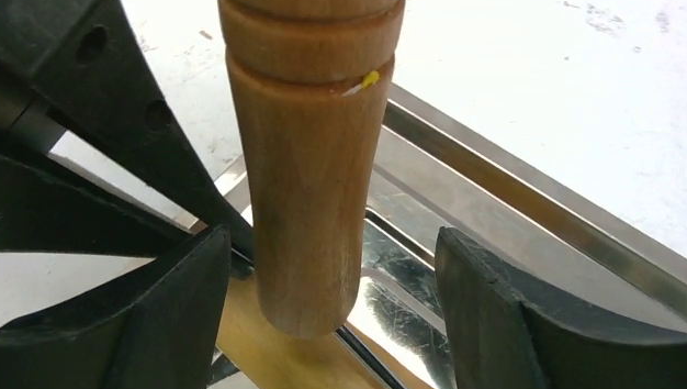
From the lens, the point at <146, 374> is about 83 millimetres away.
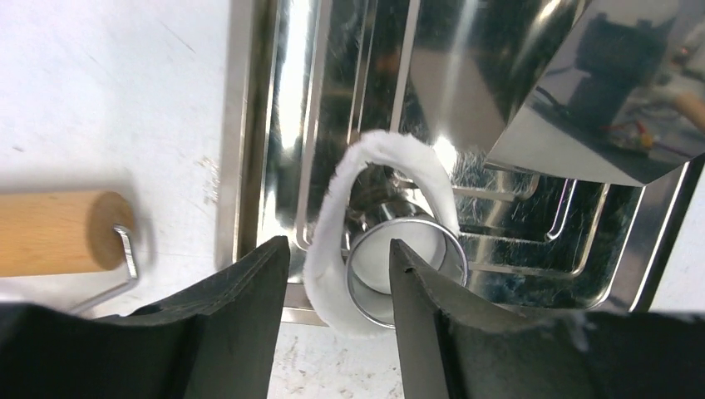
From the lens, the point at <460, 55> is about 187 millimetres away.
